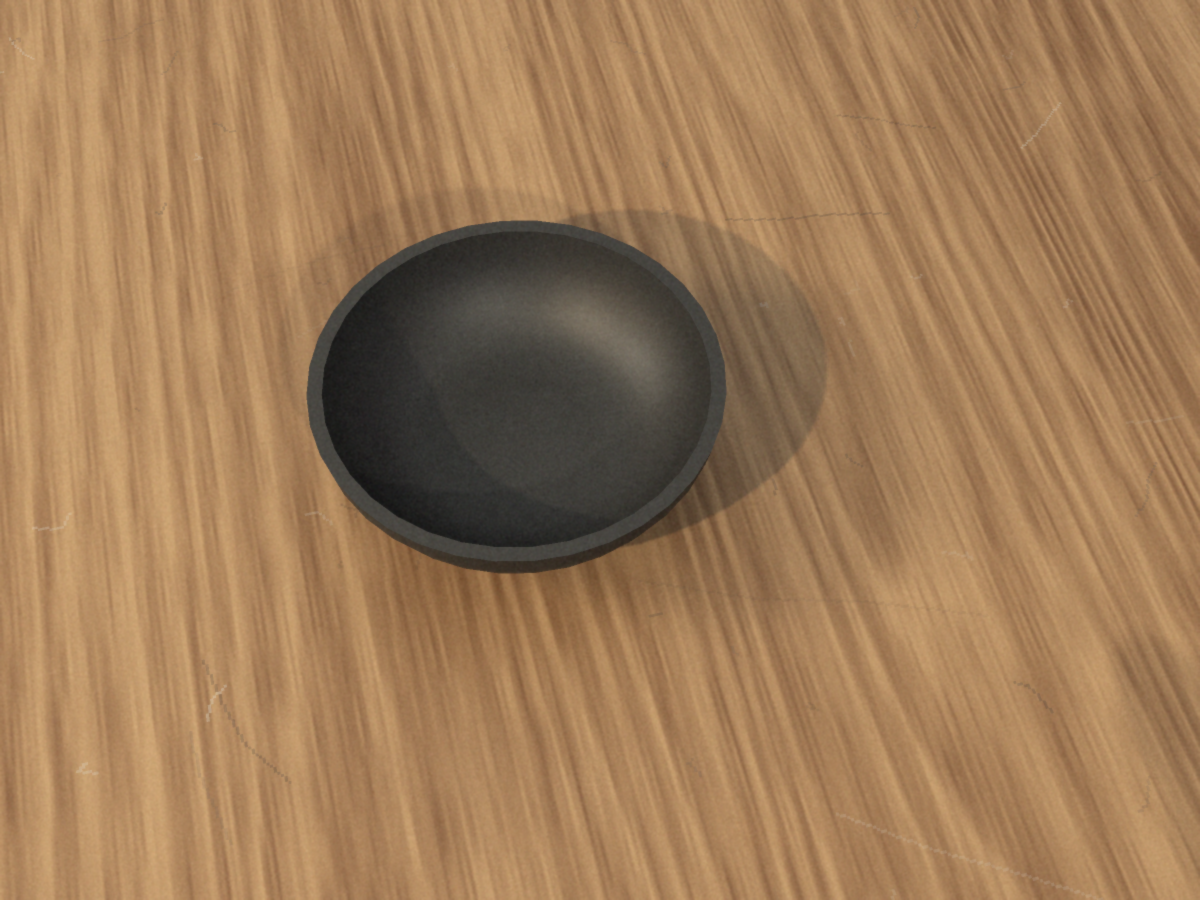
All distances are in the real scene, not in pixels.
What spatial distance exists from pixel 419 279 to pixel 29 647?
0.353 ft

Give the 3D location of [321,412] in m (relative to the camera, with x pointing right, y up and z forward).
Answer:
(-0.054, 0.007, 0.337)

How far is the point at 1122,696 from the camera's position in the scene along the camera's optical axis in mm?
332

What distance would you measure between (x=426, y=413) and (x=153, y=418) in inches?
2.30

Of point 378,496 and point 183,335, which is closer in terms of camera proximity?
point 378,496

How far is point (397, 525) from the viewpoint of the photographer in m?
0.323

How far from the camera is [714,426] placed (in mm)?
336

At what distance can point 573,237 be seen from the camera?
1.187ft

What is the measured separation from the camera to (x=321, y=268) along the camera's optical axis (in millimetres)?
389

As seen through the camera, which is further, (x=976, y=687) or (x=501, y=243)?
(x=501, y=243)

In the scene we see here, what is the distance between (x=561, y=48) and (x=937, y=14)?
9.5cm

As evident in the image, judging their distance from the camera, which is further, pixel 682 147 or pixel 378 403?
pixel 682 147

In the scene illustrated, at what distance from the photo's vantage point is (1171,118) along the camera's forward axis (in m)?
0.416

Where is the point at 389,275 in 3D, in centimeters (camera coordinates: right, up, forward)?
(-4.3, 3.6, 35.7)

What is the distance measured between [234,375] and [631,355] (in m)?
0.086

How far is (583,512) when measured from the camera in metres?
0.349

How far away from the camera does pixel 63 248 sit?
392mm

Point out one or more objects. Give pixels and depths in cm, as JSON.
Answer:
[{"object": "bowl", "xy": [516, 395], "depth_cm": 36.5}]
